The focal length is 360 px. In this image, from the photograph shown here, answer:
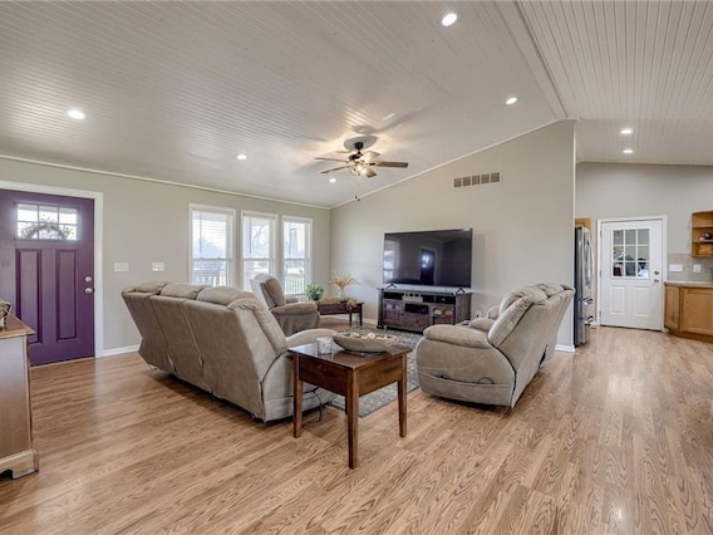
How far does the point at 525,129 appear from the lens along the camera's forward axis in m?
5.19

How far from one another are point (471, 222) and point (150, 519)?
17.8ft

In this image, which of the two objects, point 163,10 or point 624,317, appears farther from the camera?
point 624,317

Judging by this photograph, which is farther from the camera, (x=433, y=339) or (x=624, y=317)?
(x=624, y=317)

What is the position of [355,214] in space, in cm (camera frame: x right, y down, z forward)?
(-2, -109, 741)

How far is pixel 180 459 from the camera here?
7.42 ft

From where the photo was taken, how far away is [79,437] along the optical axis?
8.24 ft

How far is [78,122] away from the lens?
341 cm

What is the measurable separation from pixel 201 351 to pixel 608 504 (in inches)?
113

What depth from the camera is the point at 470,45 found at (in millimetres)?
3181

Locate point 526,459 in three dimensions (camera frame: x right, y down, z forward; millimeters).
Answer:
(1082, 1221, 2331)

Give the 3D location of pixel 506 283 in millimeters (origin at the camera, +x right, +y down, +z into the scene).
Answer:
(2282, 240, 5572)

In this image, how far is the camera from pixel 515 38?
3.19 meters

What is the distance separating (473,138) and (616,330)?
4.42m

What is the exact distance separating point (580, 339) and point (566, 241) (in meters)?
1.47

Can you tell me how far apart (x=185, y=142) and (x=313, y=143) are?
1.52m

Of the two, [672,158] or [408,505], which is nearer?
[408,505]

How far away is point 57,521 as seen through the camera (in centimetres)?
171

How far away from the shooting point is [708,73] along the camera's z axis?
337 cm

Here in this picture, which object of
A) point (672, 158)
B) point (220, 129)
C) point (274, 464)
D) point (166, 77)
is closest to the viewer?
point (274, 464)

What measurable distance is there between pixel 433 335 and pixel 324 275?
477 centimetres

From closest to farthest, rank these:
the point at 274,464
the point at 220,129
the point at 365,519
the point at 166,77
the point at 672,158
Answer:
the point at 365,519 < the point at 274,464 < the point at 166,77 < the point at 220,129 < the point at 672,158

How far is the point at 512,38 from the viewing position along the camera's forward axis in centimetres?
319
